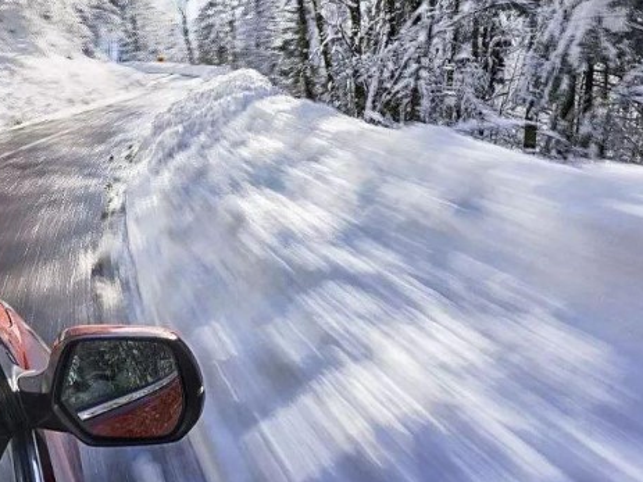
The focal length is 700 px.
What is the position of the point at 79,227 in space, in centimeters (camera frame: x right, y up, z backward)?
(-227, 13, -653)

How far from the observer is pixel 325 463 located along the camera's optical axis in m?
2.35

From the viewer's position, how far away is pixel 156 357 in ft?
5.47

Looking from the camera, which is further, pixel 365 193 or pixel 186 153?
pixel 186 153

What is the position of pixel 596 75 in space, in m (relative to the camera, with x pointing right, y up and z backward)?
(2.91, 1.75, -7.60)

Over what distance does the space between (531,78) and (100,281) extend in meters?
5.16

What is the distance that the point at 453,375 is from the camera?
2465 millimetres

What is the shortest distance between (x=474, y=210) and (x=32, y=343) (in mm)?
2113

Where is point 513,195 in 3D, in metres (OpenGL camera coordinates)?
(0.91, 0.22, -3.40)

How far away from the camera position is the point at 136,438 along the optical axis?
1.53 meters

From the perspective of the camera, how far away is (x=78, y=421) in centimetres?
147

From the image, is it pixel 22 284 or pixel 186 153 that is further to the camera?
pixel 186 153

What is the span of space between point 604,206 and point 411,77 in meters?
7.01

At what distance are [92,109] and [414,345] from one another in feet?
60.8

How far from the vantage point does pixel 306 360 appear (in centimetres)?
302

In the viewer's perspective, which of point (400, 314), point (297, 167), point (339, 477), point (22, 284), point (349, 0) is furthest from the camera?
point (349, 0)

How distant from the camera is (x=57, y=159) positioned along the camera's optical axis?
10574 millimetres

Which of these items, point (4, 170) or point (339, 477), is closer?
point (339, 477)

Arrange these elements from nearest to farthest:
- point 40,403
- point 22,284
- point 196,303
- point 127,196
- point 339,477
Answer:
point 40,403 → point 339,477 → point 196,303 → point 22,284 → point 127,196

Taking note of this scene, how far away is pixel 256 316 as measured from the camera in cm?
362

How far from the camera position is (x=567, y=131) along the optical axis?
8541 millimetres

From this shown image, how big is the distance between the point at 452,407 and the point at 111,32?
5263 centimetres

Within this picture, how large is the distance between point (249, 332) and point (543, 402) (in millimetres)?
1683
